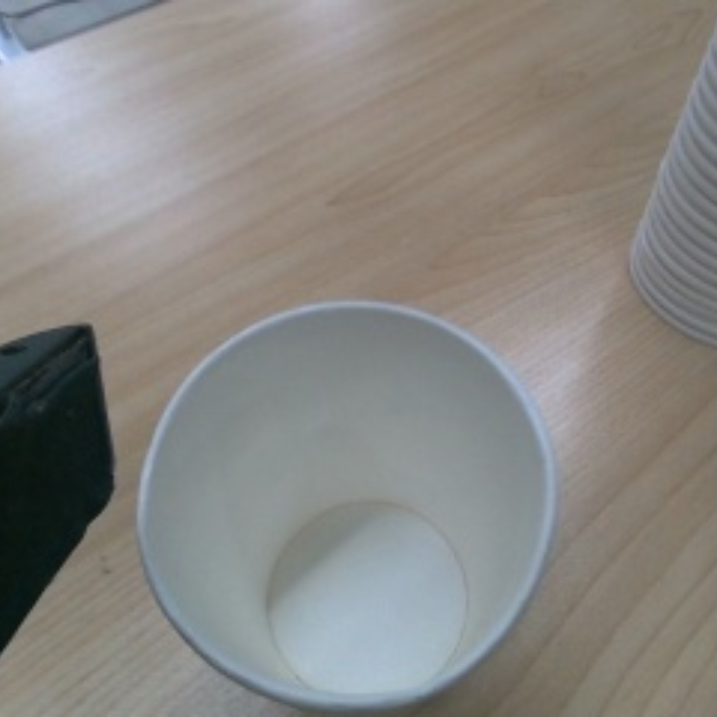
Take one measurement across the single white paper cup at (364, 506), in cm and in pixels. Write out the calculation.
Real span ≈ 7.2 cm
Opposite edges: (138, 506), (554, 506)
Span in the image = 554 − 138 = 416 px
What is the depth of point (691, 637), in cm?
16.7
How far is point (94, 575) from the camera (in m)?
0.181
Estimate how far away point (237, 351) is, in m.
0.128
